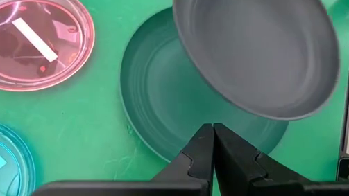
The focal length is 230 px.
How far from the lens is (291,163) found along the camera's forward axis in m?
0.351

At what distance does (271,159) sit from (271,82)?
0.611 feet

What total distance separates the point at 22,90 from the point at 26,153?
7.9cm

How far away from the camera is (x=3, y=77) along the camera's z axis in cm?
29.9

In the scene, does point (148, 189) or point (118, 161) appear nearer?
point (148, 189)

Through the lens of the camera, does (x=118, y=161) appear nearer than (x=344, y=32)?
Yes

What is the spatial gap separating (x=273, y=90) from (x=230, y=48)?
0.210 ft

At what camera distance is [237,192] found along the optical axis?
67mm

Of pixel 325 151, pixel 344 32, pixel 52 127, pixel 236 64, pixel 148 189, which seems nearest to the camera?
pixel 148 189

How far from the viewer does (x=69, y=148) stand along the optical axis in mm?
296

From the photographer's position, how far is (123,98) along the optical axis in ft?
0.949

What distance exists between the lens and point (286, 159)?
1.152 feet

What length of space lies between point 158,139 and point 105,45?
166mm

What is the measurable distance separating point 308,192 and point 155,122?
28.2 centimetres

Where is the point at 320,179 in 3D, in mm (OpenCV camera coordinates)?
(242, 135, 353)

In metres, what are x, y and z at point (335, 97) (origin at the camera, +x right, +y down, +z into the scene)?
(0.312, -0.001, 0.411)

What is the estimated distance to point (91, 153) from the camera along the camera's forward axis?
0.299 metres

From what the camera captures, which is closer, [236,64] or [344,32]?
[236,64]

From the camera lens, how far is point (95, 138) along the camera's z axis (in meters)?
0.305

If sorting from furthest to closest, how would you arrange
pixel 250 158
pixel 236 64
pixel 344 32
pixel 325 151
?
pixel 344 32
pixel 325 151
pixel 236 64
pixel 250 158

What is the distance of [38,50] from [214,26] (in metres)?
0.242

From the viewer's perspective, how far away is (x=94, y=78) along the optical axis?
0.328m

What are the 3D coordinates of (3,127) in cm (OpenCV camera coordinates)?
(-20.7, 3.5, 28.7)
